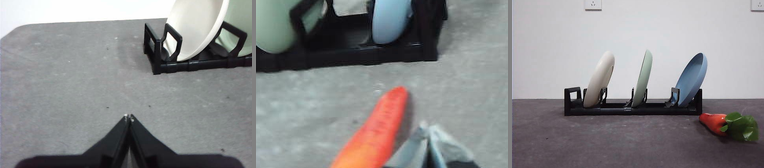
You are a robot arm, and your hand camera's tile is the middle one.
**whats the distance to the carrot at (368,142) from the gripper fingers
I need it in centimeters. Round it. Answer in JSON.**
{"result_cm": 15}

